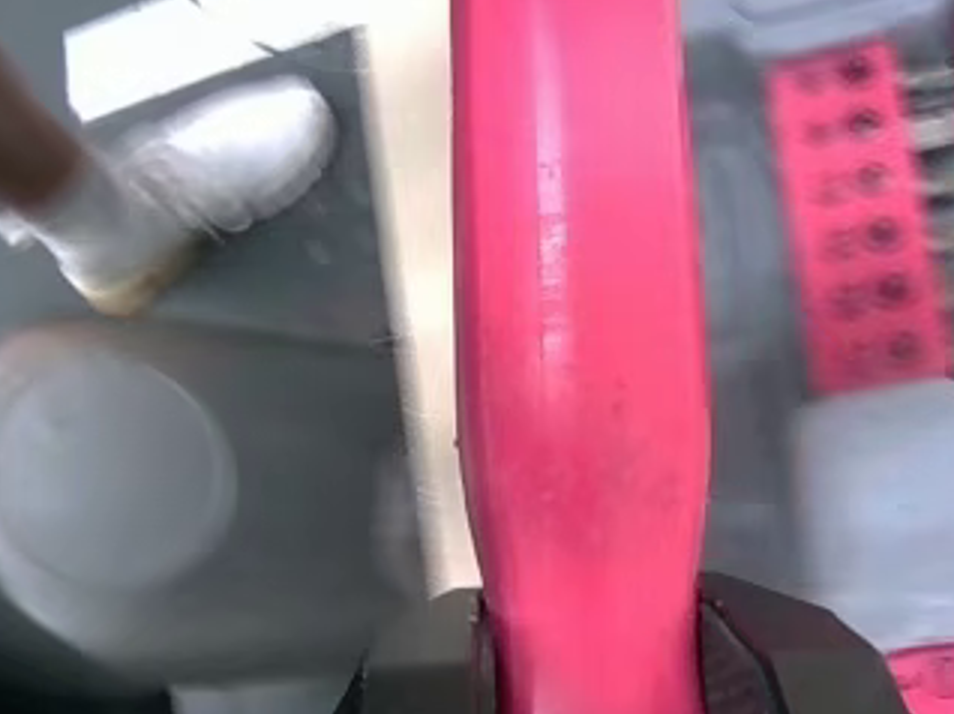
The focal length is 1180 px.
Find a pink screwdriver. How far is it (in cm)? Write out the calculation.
Location: (580, 316)
Edge pixels: (478, 540), (700, 533)
Size in pixels = √((700 − 478)² + (540 − 533)²) = 222 px
Real size ≈ 1.7 cm
Depth = focal length × real size / size in pixels = 1180 × 1.7 / 222 = 9.0 cm
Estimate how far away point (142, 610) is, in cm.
26.5
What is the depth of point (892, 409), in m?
0.147
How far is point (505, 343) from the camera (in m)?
0.089
